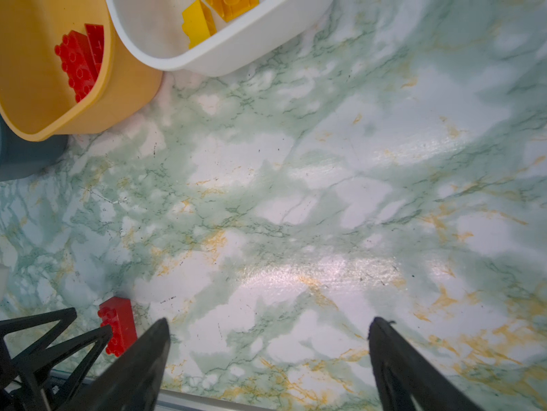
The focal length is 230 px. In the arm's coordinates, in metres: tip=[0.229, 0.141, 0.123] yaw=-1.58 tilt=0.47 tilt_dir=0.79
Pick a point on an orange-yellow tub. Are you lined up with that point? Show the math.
Orange-yellow tub: at (16, 29)
Where the gripper would land: (308, 243)
Offset right in the image ≈ -0.299 m
Offset up in the image ≈ 0.193 m
Image right, in the arm's axes = (cos(yaw), sin(yaw)) = (cos(-1.58), sin(-1.58)) = (-0.009, -1.000)
Image up, in the arm's axes = (-sin(yaw), cos(yaw)) = (1.000, -0.009)
Move = offset right × image right + offset up × image up = -0.299 × (-0.009, -1.000) + 0.193 × (1.000, -0.009) = (0.196, 0.297) m
Goal = tip + move = (0.229, 0.141) + (0.196, 0.297) = (0.425, 0.438) m
Distance to move = √(0.196² + 0.297²) = 0.356 m
Lined up (within 0.02 m)? 0.356 ≥ 0.02, so no
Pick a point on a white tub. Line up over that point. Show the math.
White tub: at (148, 22)
Where the gripper would land: (308, 243)
Offset right in the image ≈ -0.119 m
Offset up in the image ≈ 0.165 m
Image right, in the arm's axes = (cos(yaw), sin(yaw)) = (cos(-1.58), sin(-1.58)) = (-0.009, -1.000)
Image up, in the arm's axes = (-sin(yaw), cos(yaw)) = (1.000, -0.009)
Move = offset right × image right + offset up × image up = -0.119 × (-0.009, -1.000) + 0.165 × (1.000, -0.009) = (0.166, 0.118) m
Goal = tip + move = (0.229, 0.141) + (0.166, 0.118) = (0.395, 0.259) m
Distance to move = √(0.166² + 0.118²) = 0.204 m
Lined up already (within 0.02 m)? 0.204 ≥ 0.02, so no
